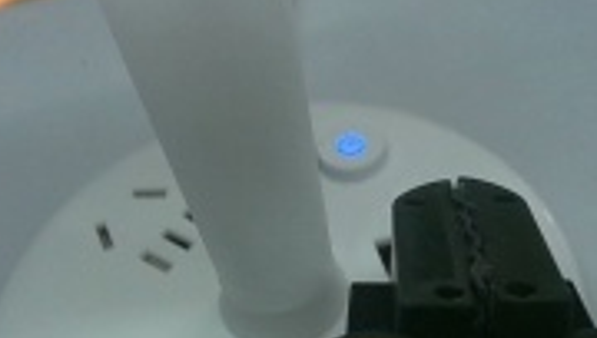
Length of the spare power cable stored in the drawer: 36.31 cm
For my depth test, please say which of the surface at (485, 44) and the blue-lit button located at (349, 147) is the farther object.
Answer:
The surface at (485, 44) is more distant.
Depth of the surface at (588, 124) from the viewer (centimetres)?
Answer:
It's 20.2 centimeters away.
How far is the blue-lit button located at (349, 147) to the surface at (207, 236) (centimetres)?
Answer:
Close to 5.4 centimeters.
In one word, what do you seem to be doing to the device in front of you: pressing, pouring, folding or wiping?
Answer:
Pressing
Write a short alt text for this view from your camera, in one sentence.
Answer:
A black gripper in front of a round white base with a white post and a glowing blue button.
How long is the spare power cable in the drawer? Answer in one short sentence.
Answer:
The spare power cable is 36.31 cm long.
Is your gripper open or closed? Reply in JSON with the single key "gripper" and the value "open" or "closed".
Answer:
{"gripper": "closed"}
